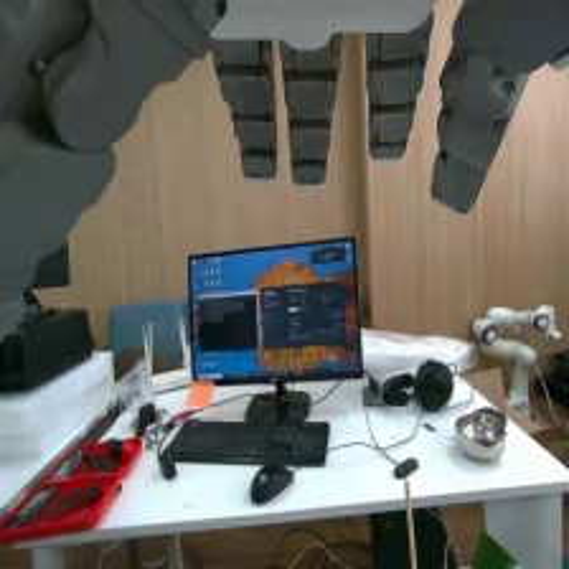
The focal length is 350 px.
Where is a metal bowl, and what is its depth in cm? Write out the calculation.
Position in the image: (481, 435)
Endpoints: (455, 434), (504, 434)
Size in pixels = 504 - 455 = 49 px
Physical size: about 10.9 cm
Depth = focal length * physical size / size in pixels = 350 * 10.9 / 49 = 77.9 cm
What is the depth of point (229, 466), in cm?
88.9
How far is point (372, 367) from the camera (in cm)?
113.6
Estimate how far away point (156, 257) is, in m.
2.851
